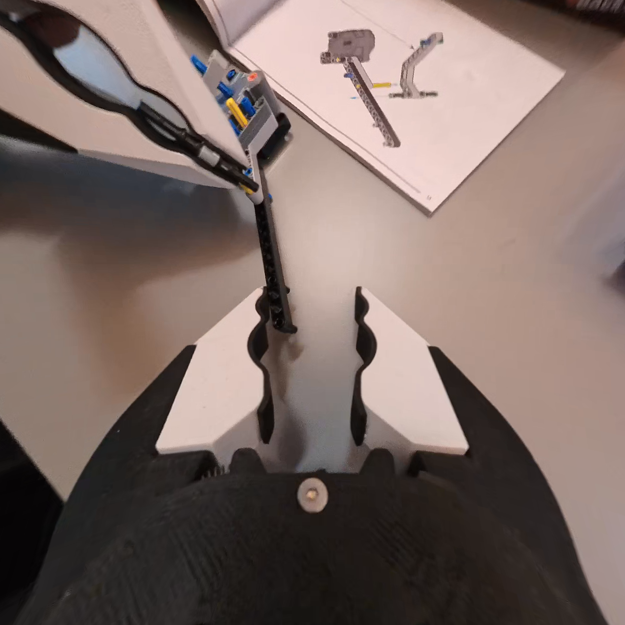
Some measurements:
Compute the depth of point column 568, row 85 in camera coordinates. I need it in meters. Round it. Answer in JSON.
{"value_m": 0.17}
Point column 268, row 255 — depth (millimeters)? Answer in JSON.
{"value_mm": 154}
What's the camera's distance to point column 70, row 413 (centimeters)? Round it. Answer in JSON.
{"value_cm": 17}
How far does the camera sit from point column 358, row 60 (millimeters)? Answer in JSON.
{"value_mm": 188}
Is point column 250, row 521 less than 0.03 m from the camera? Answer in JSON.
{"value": false}
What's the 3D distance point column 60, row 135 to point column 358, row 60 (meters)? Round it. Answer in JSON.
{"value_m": 0.19}
